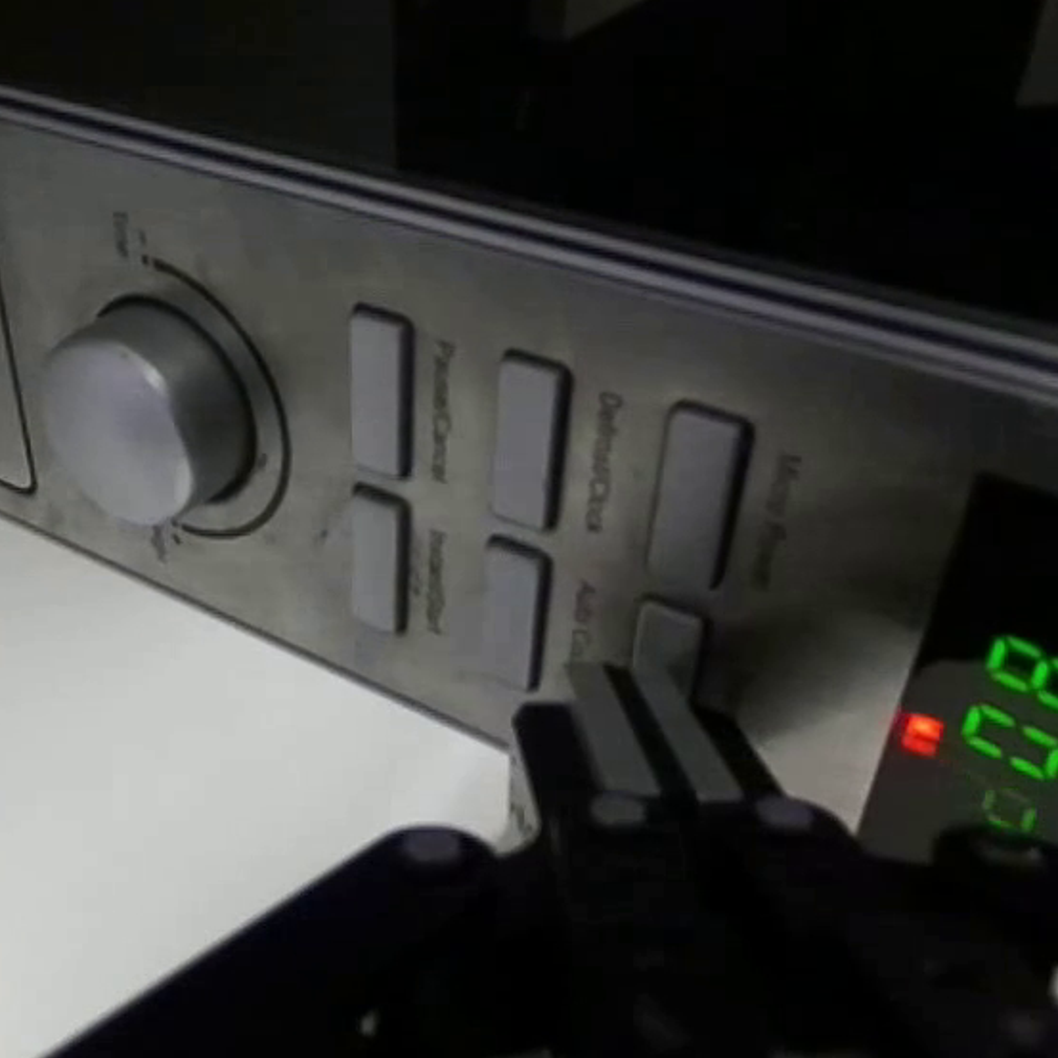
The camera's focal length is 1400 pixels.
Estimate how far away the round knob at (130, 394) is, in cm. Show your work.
True span ≈ 2.9 cm
Endpoints: (83, 328), (208, 502)
Span in pixels = √((208 − 83)² + (502 − 328)²) = 214 px
Depth = focal length × true span ÷ span in pixels = 1400 × 2.9 ÷ 214 = 19.0 cm
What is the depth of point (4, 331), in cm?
21.8
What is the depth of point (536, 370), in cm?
16.3
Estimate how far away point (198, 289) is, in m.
0.19
